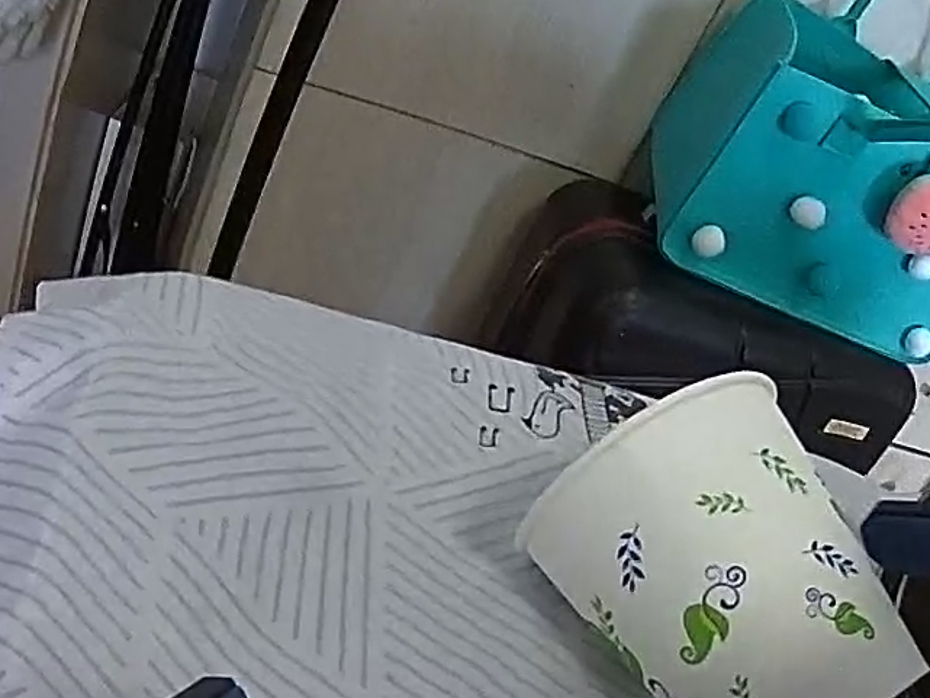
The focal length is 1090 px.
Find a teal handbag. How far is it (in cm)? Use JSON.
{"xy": [832, 185], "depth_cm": 79.9}
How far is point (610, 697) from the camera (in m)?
0.25
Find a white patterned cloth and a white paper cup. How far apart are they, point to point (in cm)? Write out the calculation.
White patterned cloth: pixel (276, 492), depth ≈ 24.0 cm
White paper cup: pixel (695, 539), depth ≈ 22.6 cm
Difference across the image ≈ 9.4 cm
Depth difference = 24.0 - 22.6 = 1.4 cm
Straight-line distance = √(difference across the image² + depth difference²) = √(9.4² + 1.4²) = 9.5 cm
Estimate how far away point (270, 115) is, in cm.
65.7
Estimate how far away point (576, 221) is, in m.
0.91
